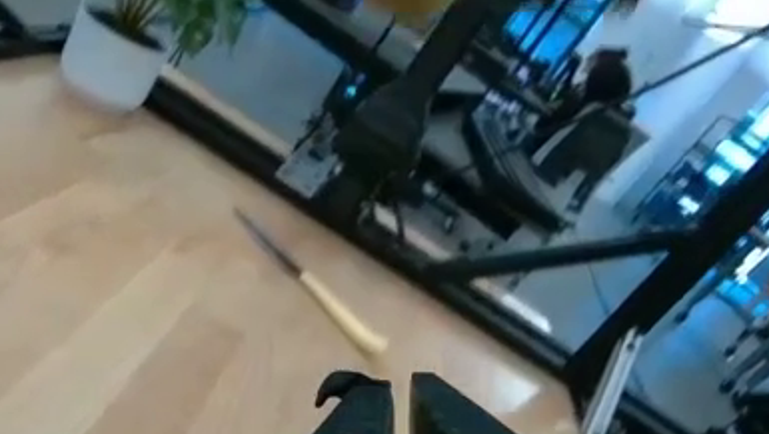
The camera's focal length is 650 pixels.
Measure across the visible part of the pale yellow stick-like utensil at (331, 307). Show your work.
True size ≈ 16.9 cm
Edges: (254, 239), (381, 351)
Apparent size = √((381 - 254)² + (351 - 239)²) = 169 px
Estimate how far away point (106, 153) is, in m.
0.61
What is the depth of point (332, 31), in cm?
113.4
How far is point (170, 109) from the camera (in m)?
0.74
